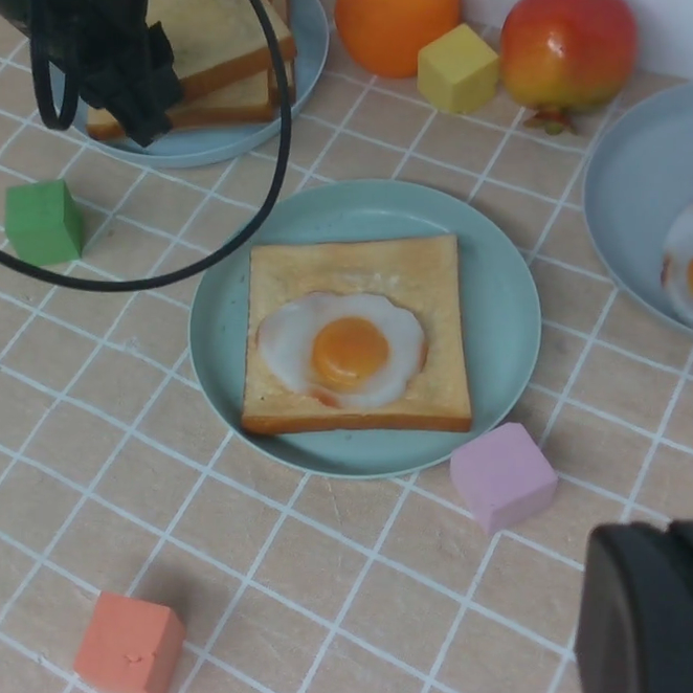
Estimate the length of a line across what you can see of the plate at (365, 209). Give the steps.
Real size ≈ 18.3 cm
Edges: (250, 443), (488, 219)
Size in pixels = √((488 − 250)² + (443 − 219)²) = 327 px
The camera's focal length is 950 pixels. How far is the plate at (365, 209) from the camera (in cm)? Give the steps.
Depth = focal length × real size ÷ size in pixels = 950 × 18.3 ÷ 327 = 53.2 cm
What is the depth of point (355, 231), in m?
0.556
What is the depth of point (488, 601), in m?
0.444
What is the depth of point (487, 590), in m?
0.446
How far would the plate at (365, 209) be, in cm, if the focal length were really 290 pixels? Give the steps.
Depth = focal length × real size ÷ size in pixels = 290 × 18.3 ÷ 327 = 16.2 cm
